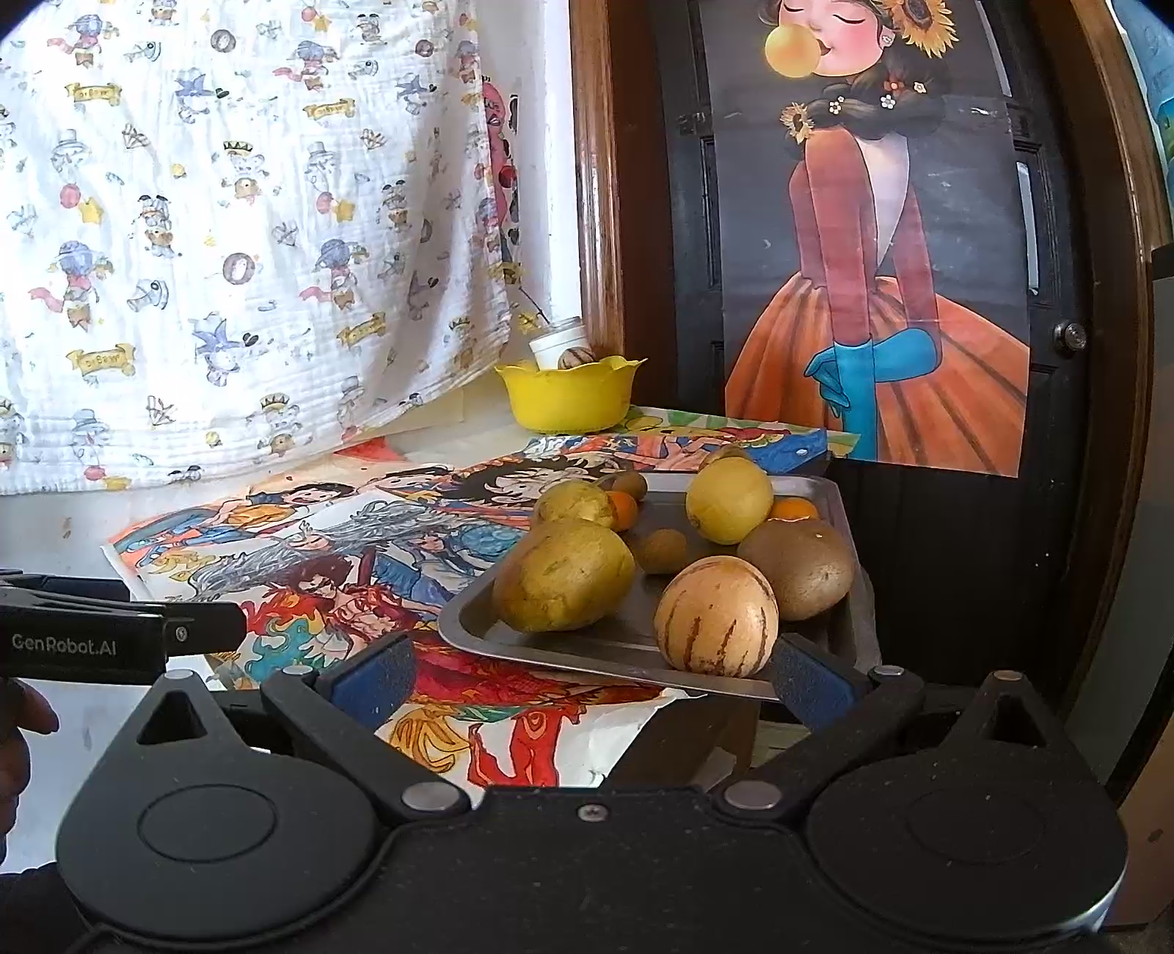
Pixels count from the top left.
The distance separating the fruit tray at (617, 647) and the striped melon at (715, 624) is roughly 61 mm.
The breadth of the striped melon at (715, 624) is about 49 mm.
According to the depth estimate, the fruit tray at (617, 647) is 249 mm from the camera.
